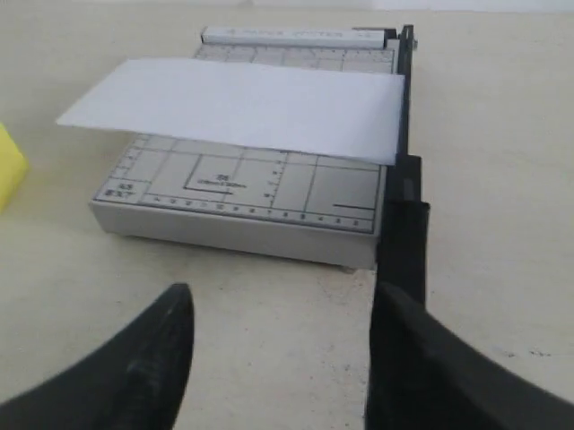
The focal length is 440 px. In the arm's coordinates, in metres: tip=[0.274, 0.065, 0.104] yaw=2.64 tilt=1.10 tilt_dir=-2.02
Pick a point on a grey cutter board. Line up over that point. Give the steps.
Grey cutter board: pixel (282, 203)
Going straight down, the gripper lands: below the picture
Gap right in the picture ≈ -0.008 m
Gap up in the picture ≈ 0.114 m
Picture right, in the arm's axes = (cos(yaw), sin(yaw)) = (cos(2.64), sin(2.64)) = (-0.877, 0.481)
Picture up, in the arm's axes = (-sin(yaw), cos(yaw)) = (-0.481, -0.877)
Move = gap right × picture right + gap up × picture up = -0.008 × (-0.877, 0.481) + 0.114 × (-0.481, -0.877) = (-0.048, -0.104) m
New position = tip + move = (0.274, 0.065) + (-0.048, -0.104) = (0.226, -0.039) m
Length of the move = √((-0.048)² + (-0.104)²) = 0.115 m
Lined up before moving (within 0.02 m)? 0.115 ≥ 0.02, so no
